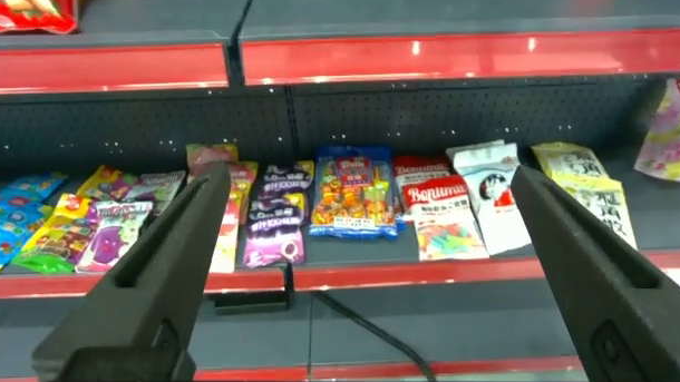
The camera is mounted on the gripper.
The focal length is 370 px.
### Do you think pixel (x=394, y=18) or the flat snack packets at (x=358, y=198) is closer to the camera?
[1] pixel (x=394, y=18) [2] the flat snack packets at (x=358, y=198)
1

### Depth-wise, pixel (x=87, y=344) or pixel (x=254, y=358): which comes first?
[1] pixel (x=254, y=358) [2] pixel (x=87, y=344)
2

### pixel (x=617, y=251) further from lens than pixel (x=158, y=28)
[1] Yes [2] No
2

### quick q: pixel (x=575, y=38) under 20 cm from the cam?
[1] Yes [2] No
2

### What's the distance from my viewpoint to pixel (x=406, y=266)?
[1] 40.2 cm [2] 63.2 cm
2

